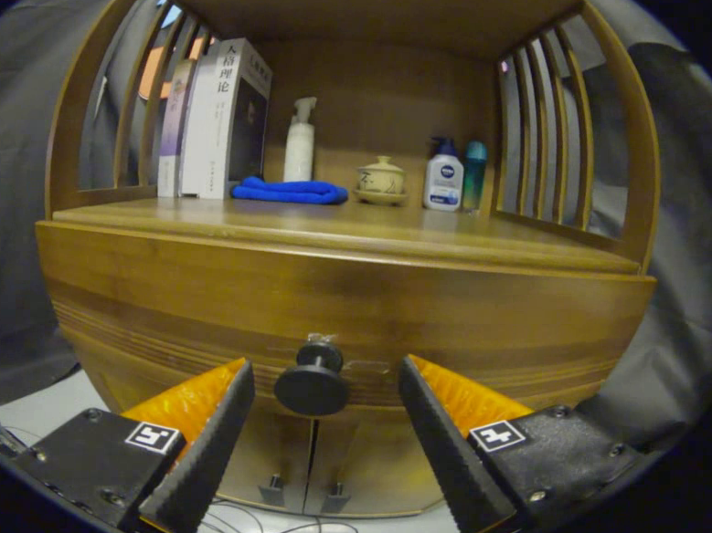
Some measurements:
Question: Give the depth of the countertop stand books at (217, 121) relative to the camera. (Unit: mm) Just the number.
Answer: 295

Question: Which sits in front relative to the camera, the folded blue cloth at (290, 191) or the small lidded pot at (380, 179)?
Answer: folded blue cloth

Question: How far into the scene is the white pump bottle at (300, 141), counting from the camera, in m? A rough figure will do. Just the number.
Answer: 0.41

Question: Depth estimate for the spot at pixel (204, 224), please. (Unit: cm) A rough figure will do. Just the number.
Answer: 16

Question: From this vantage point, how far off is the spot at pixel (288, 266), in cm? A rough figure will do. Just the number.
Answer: 15

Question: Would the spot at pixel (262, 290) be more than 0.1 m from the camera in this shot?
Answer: Yes.

